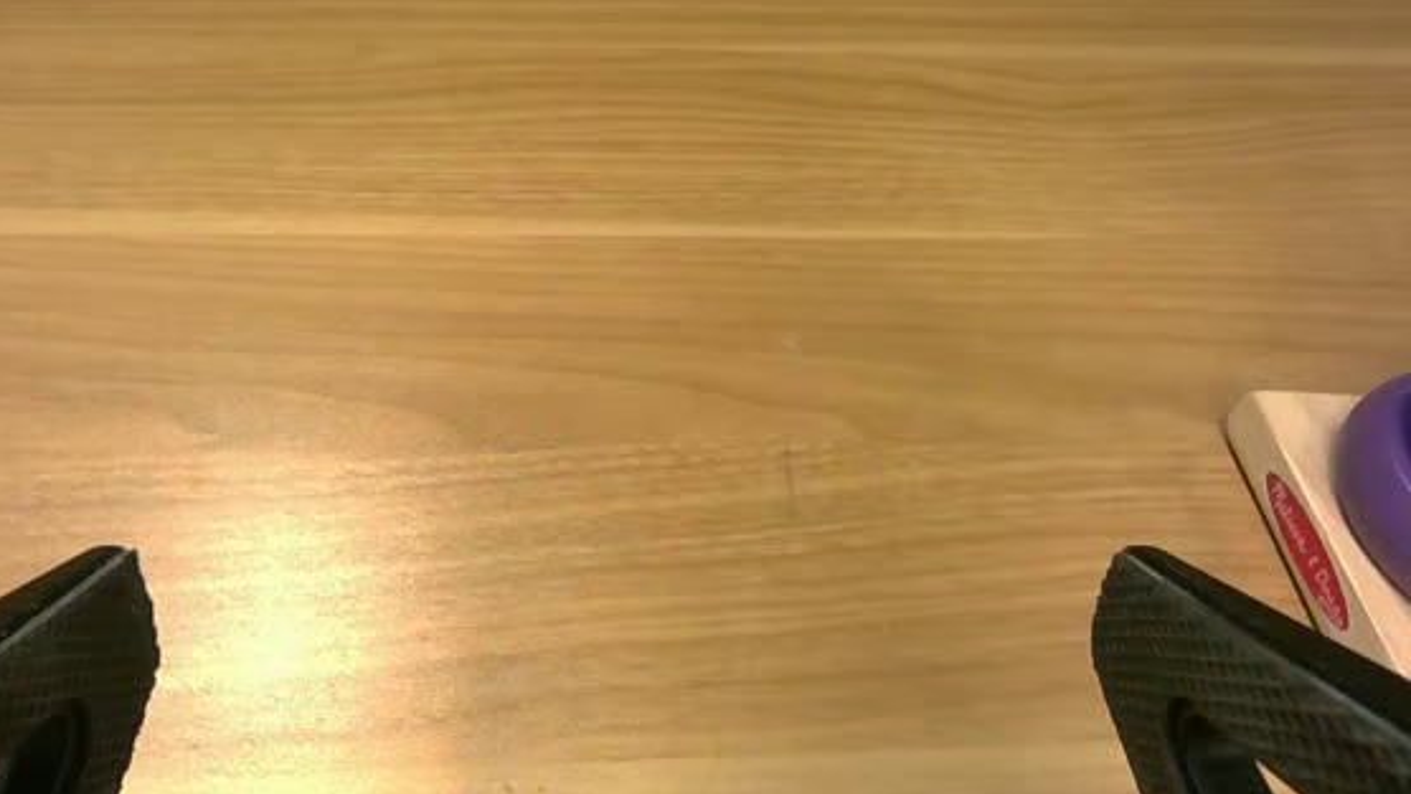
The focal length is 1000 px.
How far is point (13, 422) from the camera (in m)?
0.25
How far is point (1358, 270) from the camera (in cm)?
31.8
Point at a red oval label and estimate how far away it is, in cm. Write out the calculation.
Pixel: (1305, 551)
Edges: (1269, 473), (1341, 627)
Apparent size = sqrt((1341 - 1269)^2 + (627 - 473)^2) = 170 px
Real size: about 3.7 cm
Depth = focal length * real size / apparent size = 1000 * 3.7 / 170 = 21.8 cm
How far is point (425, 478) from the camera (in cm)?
24.2
